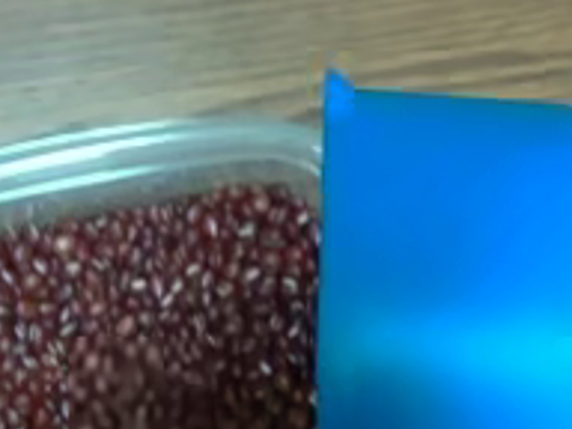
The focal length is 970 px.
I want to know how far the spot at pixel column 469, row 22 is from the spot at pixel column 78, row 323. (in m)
Approximately 0.187m.
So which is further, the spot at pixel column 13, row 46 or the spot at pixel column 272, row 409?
The spot at pixel column 13, row 46 is deeper.
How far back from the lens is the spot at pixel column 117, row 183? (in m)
It's 0.276m away.
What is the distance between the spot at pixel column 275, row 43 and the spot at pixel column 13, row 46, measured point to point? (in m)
The distance is about 0.090m.
